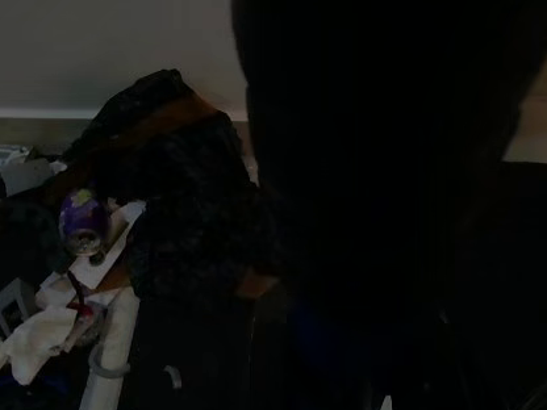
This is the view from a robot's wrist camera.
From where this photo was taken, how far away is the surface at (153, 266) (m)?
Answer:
The camera is 0.476 m from the surface at (153, 266).
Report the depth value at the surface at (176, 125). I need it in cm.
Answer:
Around 50.9 cm.
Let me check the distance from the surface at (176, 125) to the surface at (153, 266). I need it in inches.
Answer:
5.3 in or so.
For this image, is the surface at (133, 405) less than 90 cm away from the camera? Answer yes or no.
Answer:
yes
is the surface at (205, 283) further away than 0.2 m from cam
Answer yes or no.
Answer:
yes
